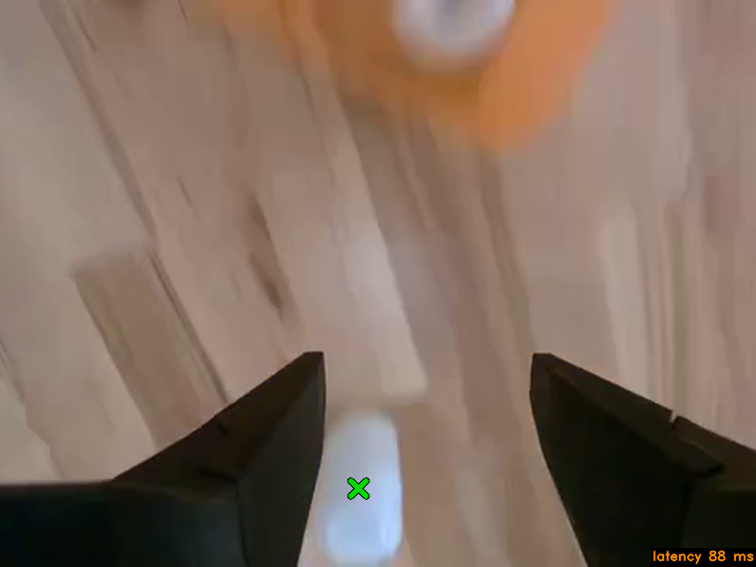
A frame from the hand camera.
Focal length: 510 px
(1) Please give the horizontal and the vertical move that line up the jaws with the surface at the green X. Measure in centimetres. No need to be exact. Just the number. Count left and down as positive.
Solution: 2, 12
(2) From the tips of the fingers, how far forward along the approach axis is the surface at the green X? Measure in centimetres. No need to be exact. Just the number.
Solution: 10
